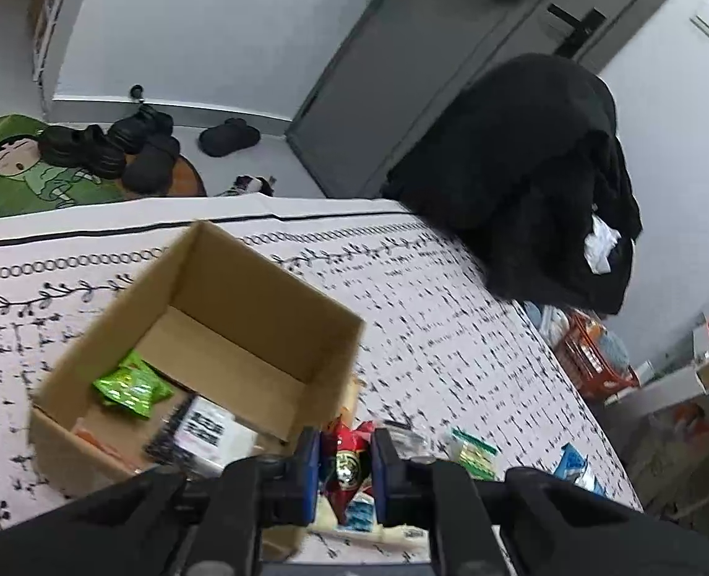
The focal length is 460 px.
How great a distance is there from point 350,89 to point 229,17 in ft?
1.61

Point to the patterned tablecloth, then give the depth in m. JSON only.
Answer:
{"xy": [477, 324], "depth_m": 0.601}

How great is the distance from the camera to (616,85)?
92.7 centimetres

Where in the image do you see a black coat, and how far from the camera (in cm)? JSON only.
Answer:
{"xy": [532, 177], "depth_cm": 62.5}

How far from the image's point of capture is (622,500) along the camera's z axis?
0.53 meters

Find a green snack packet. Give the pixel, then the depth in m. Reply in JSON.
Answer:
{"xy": [132, 385], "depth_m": 0.274}

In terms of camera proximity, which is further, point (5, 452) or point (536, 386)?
point (536, 386)

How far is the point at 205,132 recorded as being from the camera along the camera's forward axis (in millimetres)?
1354

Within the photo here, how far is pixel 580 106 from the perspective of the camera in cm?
58.2

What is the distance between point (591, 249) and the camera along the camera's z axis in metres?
0.73

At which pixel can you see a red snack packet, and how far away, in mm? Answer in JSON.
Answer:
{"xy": [345, 461], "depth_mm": 125}

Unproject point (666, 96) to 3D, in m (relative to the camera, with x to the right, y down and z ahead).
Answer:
(0.739, -0.476, 0.844)

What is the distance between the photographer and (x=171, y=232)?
423mm

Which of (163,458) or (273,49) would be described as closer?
(163,458)

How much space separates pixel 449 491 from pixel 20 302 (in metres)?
0.35

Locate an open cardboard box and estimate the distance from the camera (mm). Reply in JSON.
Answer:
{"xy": [229, 313], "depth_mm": 367}

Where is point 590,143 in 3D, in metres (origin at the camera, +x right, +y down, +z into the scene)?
(0.346, -0.219, 0.591)

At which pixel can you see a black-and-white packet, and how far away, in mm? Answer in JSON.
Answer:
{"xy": [203, 427], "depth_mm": 287}

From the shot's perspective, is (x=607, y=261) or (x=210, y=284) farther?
(x=607, y=261)

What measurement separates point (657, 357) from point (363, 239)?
0.80 m

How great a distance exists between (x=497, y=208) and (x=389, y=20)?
3.402 ft

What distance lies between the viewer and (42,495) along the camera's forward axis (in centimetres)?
21.7

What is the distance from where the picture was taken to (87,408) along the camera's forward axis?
0.26m
